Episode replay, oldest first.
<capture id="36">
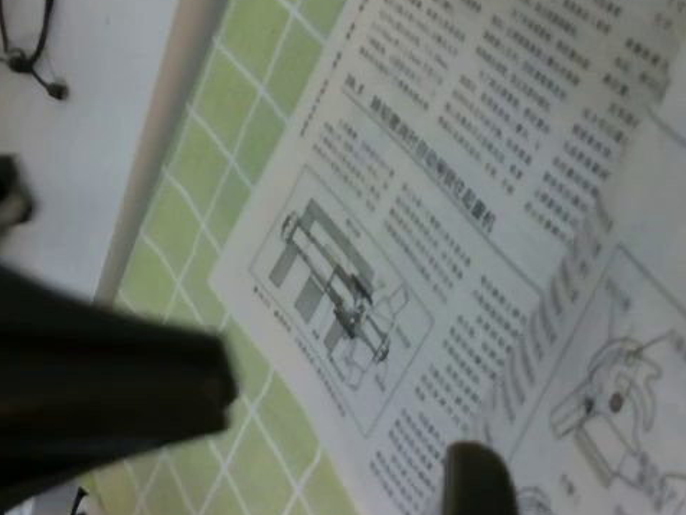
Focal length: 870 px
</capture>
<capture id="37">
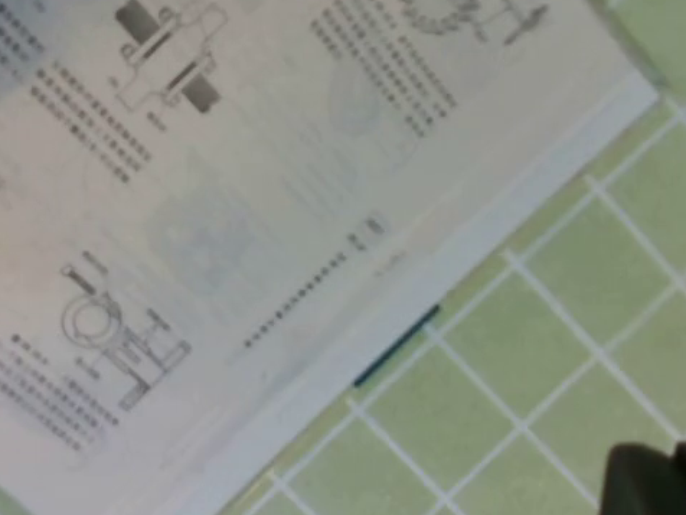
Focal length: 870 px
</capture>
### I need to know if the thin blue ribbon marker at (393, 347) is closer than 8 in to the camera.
no

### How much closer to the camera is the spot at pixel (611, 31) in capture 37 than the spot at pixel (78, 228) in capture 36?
11.1 in

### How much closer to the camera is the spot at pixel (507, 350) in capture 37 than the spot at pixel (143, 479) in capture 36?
6.6 in

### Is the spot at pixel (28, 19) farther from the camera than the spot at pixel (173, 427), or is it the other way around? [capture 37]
the spot at pixel (173, 427)

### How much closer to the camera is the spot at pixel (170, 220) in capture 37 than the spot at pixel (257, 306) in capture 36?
3.1 in

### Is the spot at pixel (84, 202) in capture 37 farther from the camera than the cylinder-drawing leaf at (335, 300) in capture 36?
no

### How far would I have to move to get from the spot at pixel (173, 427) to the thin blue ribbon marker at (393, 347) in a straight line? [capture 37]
approx. 3.3 in

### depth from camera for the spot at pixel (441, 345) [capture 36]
approx. 11.2 in

